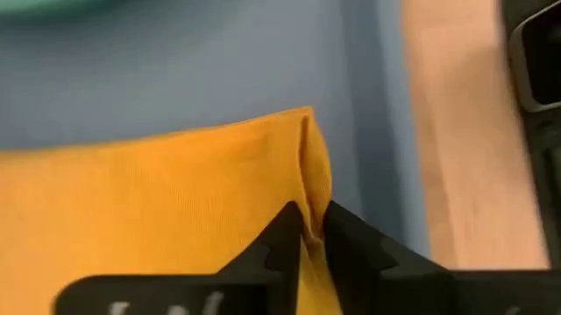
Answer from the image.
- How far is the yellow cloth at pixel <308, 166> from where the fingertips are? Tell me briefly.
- About 17 mm.
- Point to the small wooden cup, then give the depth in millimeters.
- I can't spot any small wooden cup.
